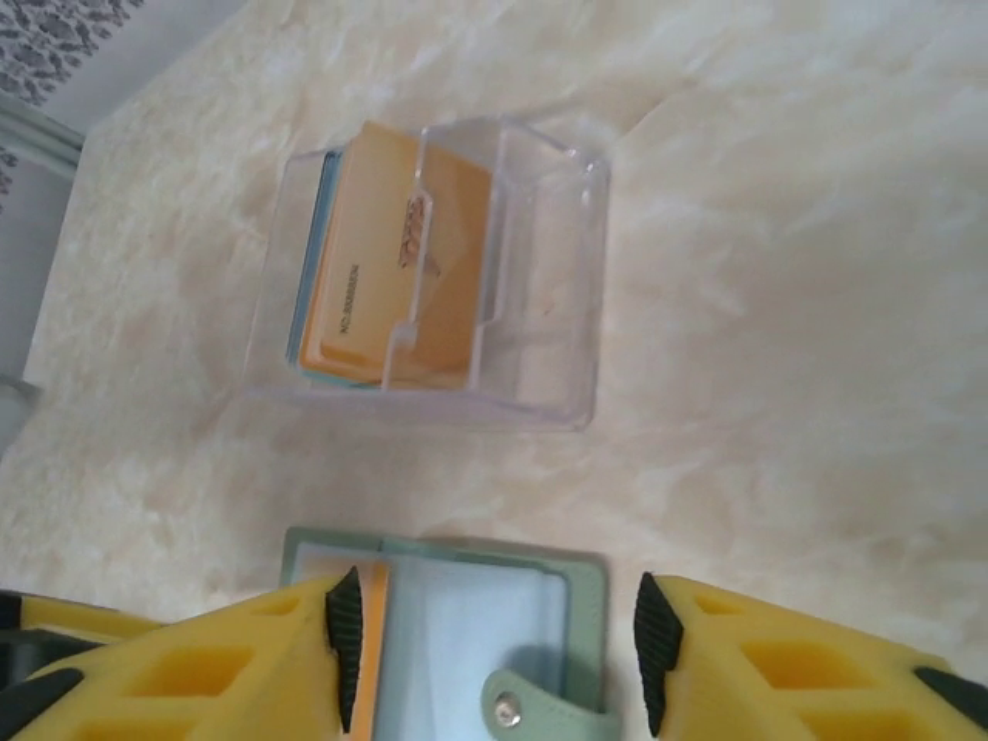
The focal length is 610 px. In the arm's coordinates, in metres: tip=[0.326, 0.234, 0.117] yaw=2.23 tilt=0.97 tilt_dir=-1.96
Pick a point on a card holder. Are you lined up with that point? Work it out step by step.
Card holder: at (579, 595)
Going straight down, the gripper lands at: (714, 597)
Offset right in the image ≈ -0.043 m
Offset up in the image ≈ 0.000 m
Image right, in the arm's axes = (cos(yaw), sin(yaw)) = (cos(2.23), sin(2.23)) = (-0.612, 0.790)
Image up, in the arm's axes = (-sin(yaw), cos(yaw)) = (-0.790, -0.612)
Move = offset right · image right + offset up · image up = -0.043 · (-0.612, 0.790) + 0.000 · (-0.790, -0.612) = (0.026, -0.034) m
Target = tip + move = (0.326, 0.234) + (0.026, -0.034) = (0.352, 0.200) m
Distance to move = √(0.026² + (-0.034)²) = 0.043 m
Lined up (within 0.02 m)? 0.043 ≥ 0.02, so no
